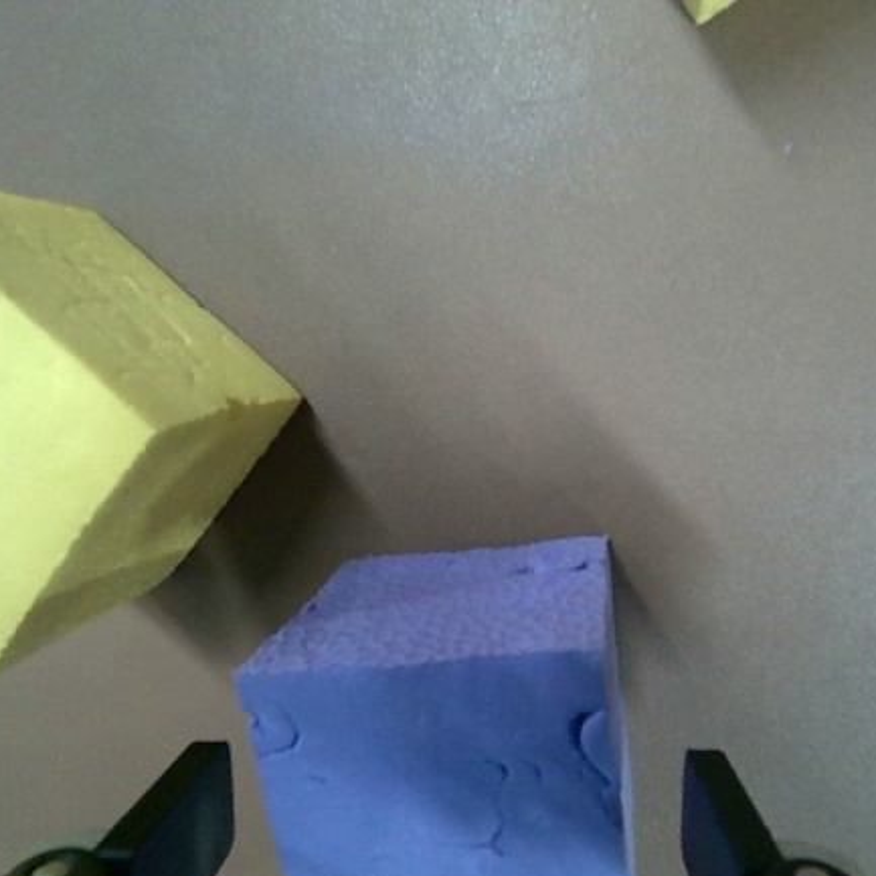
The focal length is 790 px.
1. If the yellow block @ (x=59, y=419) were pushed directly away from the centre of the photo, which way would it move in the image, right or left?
Left
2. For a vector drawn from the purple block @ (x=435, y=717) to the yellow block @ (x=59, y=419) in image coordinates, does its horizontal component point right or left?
Left
